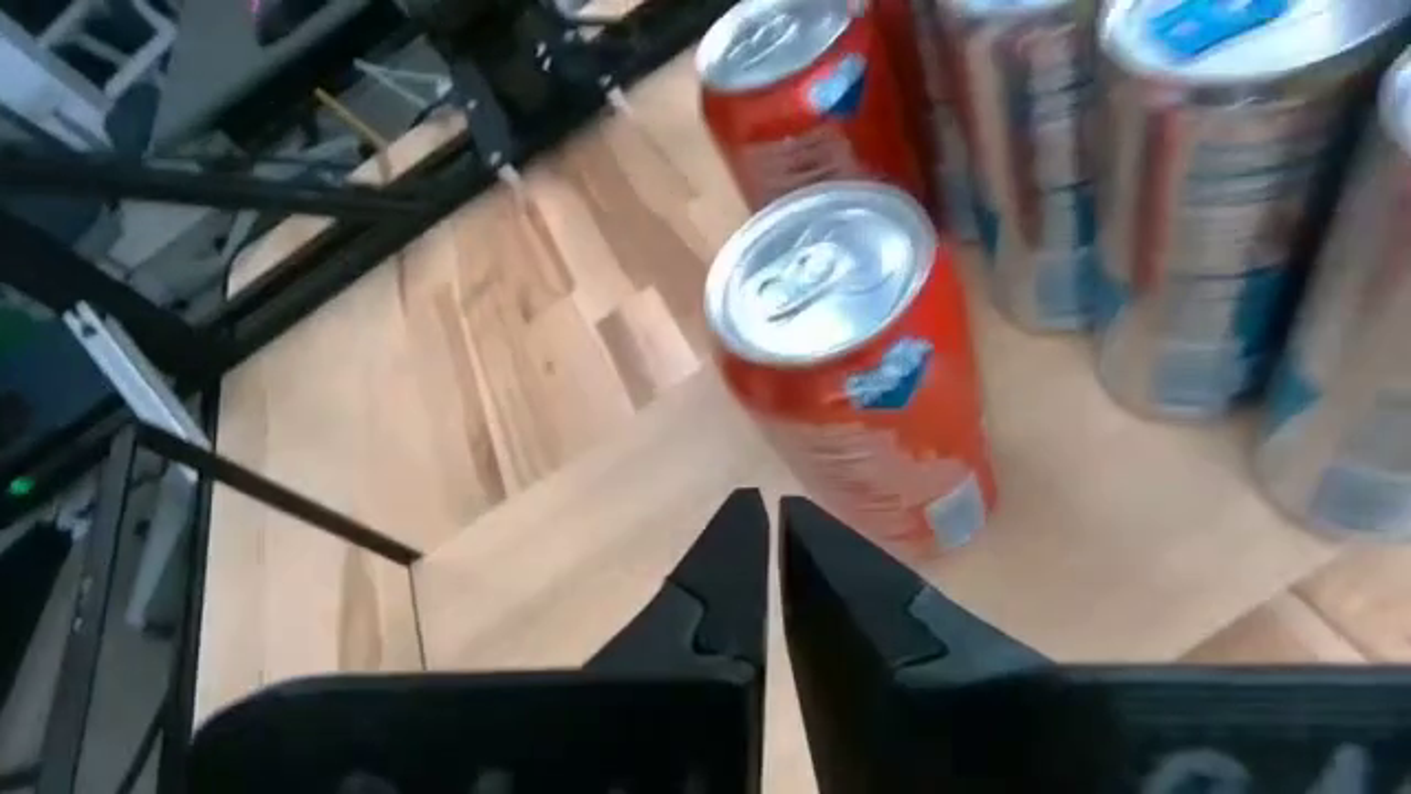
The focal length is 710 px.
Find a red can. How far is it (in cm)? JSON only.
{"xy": [801, 95], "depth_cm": 21.3}
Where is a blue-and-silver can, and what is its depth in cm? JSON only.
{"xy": [1017, 43], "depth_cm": 17.5}
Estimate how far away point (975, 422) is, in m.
0.196
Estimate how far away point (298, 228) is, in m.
0.657
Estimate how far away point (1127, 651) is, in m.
0.210
